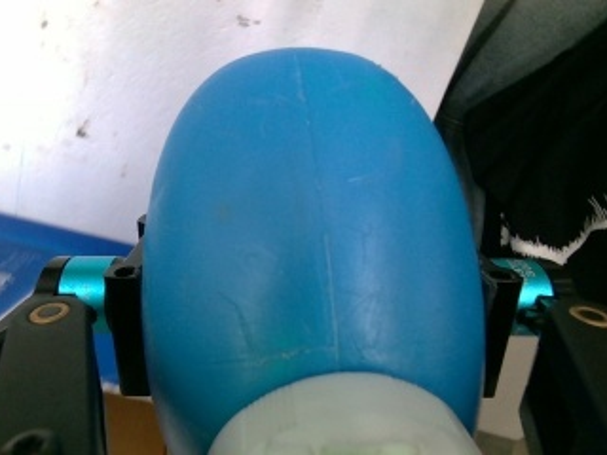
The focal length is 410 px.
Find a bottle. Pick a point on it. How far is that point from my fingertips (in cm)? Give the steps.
Where the fingertips would meet: pixel (293, 254), depth ≈ 11.4 cm
Bottle: pixel (312, 218), depth ≈ 6.7 cm
Forward = object depth - fingertip depth = 6.7 - 11.4 = -4.7 cm
Right of the fingertips ≈ -0.1 cm
Down from the fingertips ≈ -0.9 cm
Straight-line distance = √(forward² + right² + down²) = √((-4.7)² + (-0.1)² + (-0.9)²) = 4.8 cm
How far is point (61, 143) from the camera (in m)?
0.309
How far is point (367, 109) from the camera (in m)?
0.077
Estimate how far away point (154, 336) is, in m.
0.071
